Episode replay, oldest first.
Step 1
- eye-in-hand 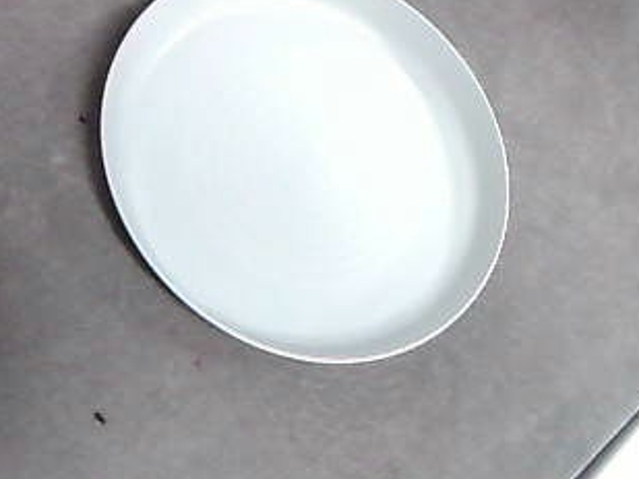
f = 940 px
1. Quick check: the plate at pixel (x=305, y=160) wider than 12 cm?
Yep
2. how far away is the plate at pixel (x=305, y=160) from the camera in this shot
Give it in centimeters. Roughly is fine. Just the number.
42
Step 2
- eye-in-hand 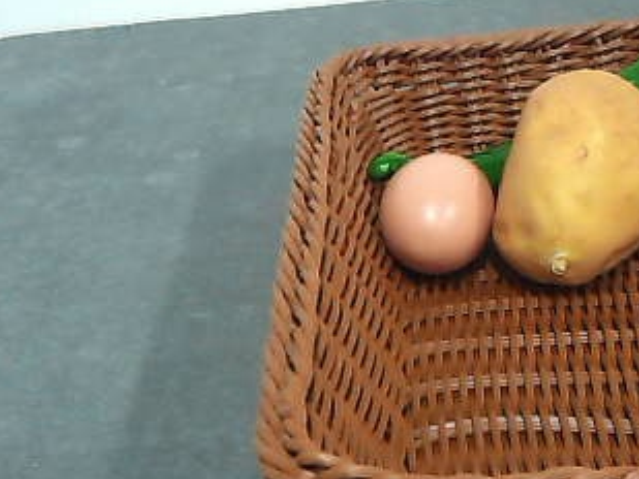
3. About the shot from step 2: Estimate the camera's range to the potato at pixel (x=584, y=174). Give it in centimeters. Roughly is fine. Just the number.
31
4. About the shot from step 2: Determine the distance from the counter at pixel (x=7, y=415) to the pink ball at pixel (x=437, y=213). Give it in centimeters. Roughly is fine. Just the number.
17
